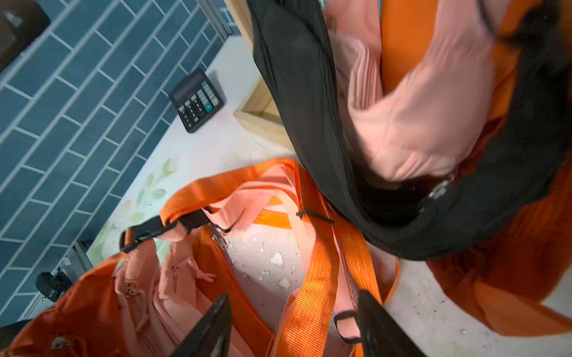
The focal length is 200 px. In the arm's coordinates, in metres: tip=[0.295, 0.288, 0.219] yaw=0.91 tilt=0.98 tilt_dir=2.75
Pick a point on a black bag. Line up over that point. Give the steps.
Black bag: at (297, 80)
Where the gripper would land: (330, 296)
Offset right in the image ≈ -0.005 m
Offset up in the image ≈ 0.179 m
Image right, in the arm's axes = (cos(yaw), sin(yaw)) = (cos(0.91), sin(0.91)) = (0.614, 0.790)
Image up, in the arm's axes = (-sin(yaw), cos(yaw)) = (-0.790, 0.614)
Move = offset right × image right + offset up × image up = -0.005 × (0.614, 0.790) + 0.179 × (-0.790, 0.614) = (-0.144, 0.106) m
New position = tip + move = (0.295, 0.288) + (-0.144, 0.106) = (0.151, 0.394) m
Length of the move = √((-0.144)² + 0.106²) = 0.179 m
Lined up before moving (within 0.02 m)? 0.179 ≥ 0.02, so no
